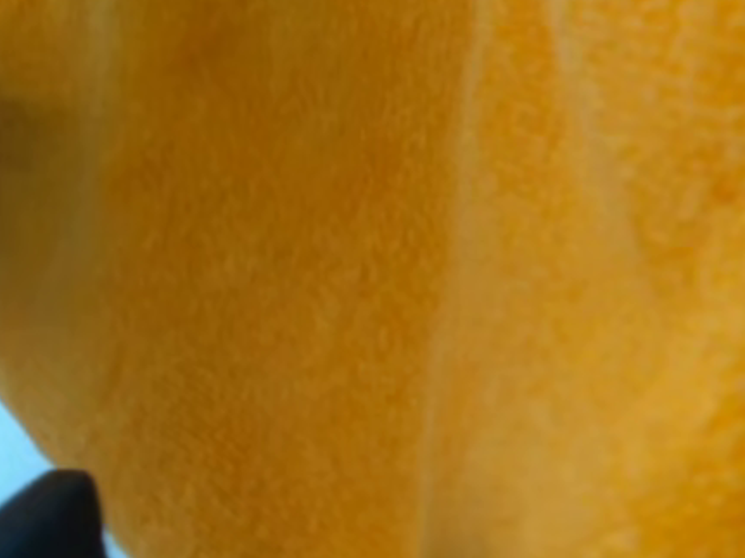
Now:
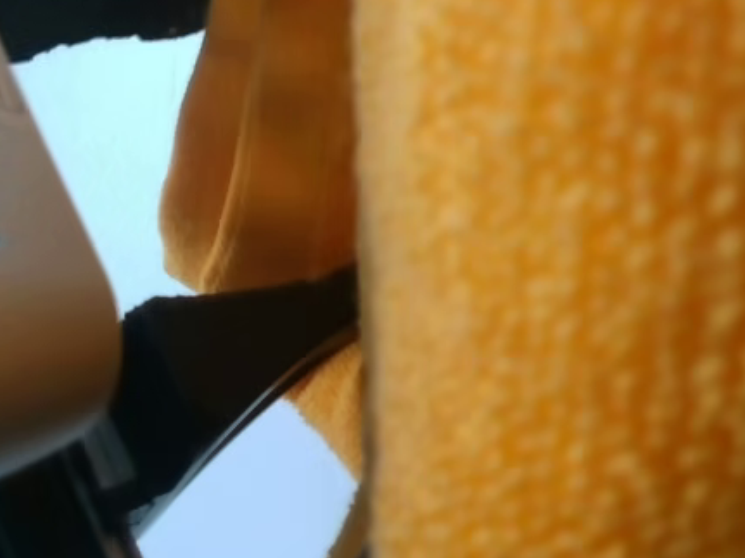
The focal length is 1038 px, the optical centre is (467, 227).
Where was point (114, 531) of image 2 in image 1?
on the gripper
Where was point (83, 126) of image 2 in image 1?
out of view
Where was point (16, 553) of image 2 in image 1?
on the gripper
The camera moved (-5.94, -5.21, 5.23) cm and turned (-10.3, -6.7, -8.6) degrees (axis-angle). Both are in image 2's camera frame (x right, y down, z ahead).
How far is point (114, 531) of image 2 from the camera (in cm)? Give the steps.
In image 1: it moves with the camera, so can't triangulate
Depth by eye ≈ 10.9 cm
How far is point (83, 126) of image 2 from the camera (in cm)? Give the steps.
In image 1: out of view, so can't triangulate
Depth by eye ≈ 32.4 cm
